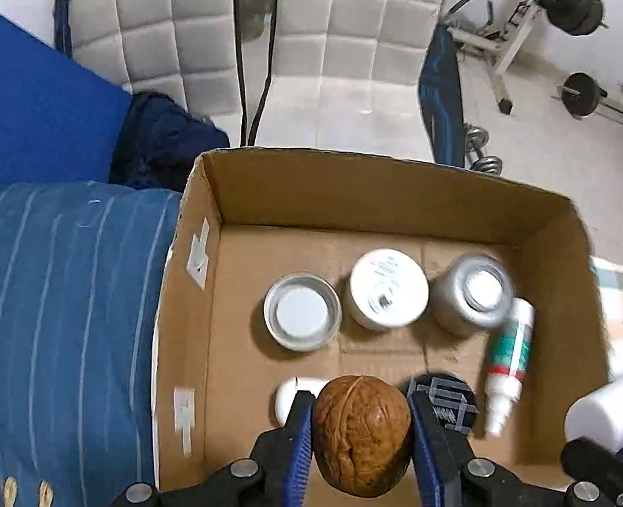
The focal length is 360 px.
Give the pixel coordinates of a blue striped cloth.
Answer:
[26,331]

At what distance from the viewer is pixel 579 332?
0.237 meters

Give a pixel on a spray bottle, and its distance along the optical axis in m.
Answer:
[507, 360], 0.274 m

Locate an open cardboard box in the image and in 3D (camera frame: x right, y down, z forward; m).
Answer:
(357, 180), at (0.036, -0.060, 0.283)

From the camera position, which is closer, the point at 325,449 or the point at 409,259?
the point at 325,449

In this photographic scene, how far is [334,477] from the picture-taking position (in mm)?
87

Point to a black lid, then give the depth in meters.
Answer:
(444, 403), 0.257 meters

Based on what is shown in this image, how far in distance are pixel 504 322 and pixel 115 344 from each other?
1.203 ft

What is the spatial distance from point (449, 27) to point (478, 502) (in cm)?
206.6

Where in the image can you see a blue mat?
(14, 110)

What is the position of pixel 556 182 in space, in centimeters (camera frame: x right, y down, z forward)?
(112.6, -37.9, 136.8)

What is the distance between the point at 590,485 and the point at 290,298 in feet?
0.852

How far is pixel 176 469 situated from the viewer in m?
0.196

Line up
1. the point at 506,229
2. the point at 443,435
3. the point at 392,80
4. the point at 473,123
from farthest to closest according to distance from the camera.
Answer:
the point at 473,123
the point at 392,80
the point at 506,229
the point at 443,435

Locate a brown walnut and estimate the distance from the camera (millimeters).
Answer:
(361, 442), 86 millimeters

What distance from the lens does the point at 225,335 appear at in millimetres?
302

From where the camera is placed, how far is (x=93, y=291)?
0.995ft

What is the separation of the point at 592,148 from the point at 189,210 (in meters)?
2.208

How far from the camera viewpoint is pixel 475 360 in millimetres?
302

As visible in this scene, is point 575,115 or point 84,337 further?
point 575,115

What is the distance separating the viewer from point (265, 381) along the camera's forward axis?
0.289m

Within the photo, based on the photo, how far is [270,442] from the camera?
0.085 metres

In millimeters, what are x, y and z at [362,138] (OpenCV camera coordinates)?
(114, -274, 805)
